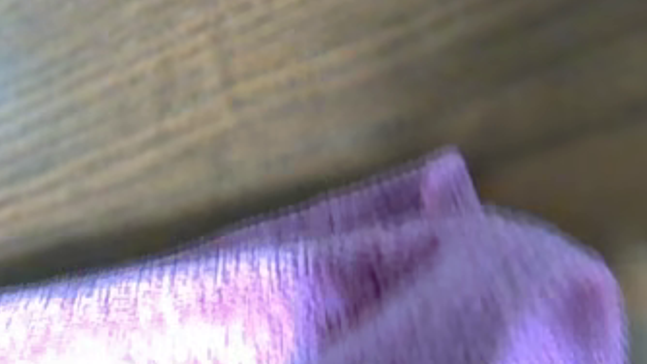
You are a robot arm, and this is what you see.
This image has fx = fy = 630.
How far would I have to move to get from the surface at <140, 349> to the surface at <35, 4> in a straight line, in millimeters?
It's about 121 mm.

Which one is farther, camera-wise: the surface at <140, 349> or the surface at <148, 93>?
That's the surface at <148, 93>.

Tell me the distance from the viewpoint to the surface at <504, 144>. Measure in millimeters.
Close to 144 mm.

Work out how far the surface at <473, 84> is from the surface at <148, 93>. Measure in millimeters.
Looks like 97 mm.

distance from camera to the surface at <142, 59>, in millimeters?
Somewhere near 191 mm.

